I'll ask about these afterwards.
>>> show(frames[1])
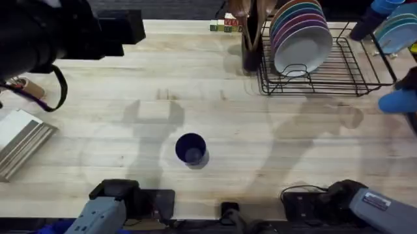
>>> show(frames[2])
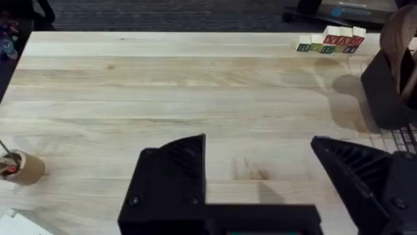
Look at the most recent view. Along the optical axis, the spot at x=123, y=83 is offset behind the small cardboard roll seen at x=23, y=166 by 150 millimetres.
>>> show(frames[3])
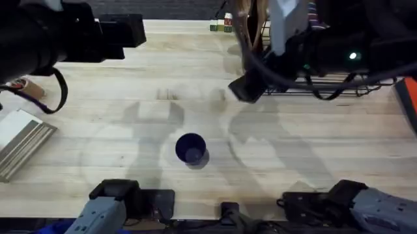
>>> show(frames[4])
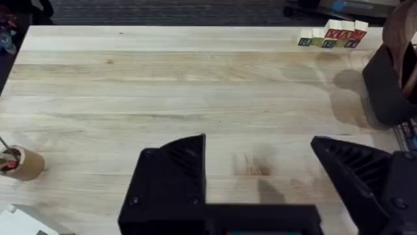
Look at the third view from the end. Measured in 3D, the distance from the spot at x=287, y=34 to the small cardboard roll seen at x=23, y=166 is 702 millimetres.
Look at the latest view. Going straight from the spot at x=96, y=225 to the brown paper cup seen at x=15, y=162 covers 192 millimetres.
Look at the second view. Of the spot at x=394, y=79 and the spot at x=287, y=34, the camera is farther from the spot at x=287, y=34.
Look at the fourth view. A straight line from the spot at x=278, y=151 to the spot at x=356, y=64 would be 326 millimetres long.
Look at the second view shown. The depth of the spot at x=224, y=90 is 589 millimetres.
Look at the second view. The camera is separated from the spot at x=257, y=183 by 483 millimetres.
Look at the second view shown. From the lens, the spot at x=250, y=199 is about 469 millimetres away.
